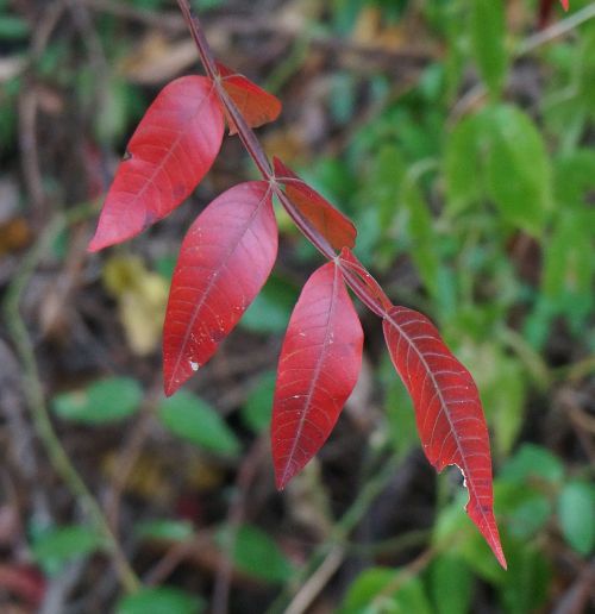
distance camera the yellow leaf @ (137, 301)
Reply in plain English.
Its depth is about 20.9 inches.
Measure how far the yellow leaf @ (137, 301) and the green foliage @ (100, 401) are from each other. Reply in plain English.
About 2.6 inches.
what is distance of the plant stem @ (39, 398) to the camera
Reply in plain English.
It's about 19.7 inches away.
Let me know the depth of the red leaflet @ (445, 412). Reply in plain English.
It's about 11.2 inches away.
